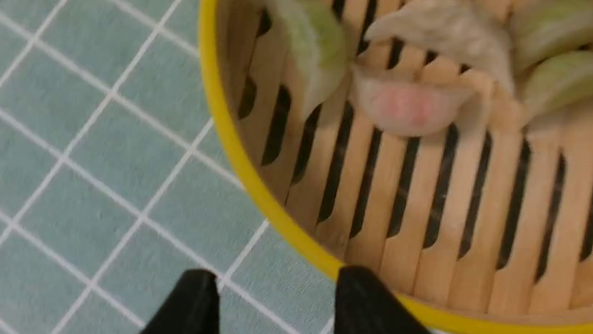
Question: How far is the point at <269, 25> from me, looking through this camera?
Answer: Around 285 millimeters.

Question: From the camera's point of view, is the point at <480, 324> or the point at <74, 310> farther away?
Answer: The point at <74, 310>.

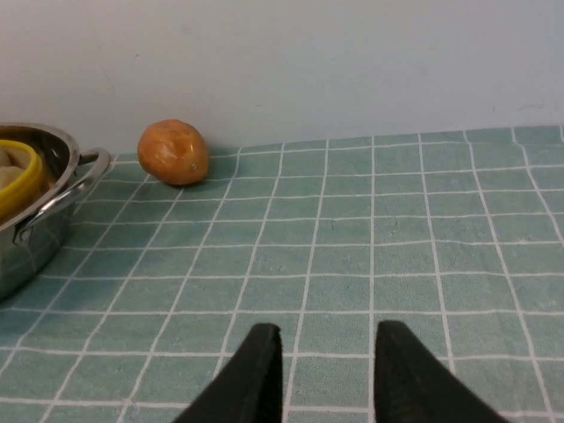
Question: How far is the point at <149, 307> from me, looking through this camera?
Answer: Around 404 millimeters.

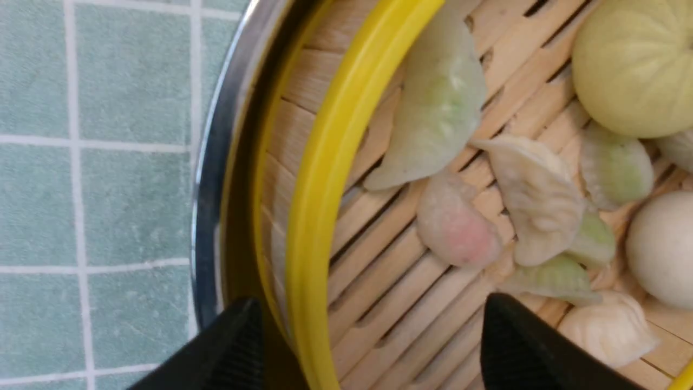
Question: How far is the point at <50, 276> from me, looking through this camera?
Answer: Around 184 millimeters.

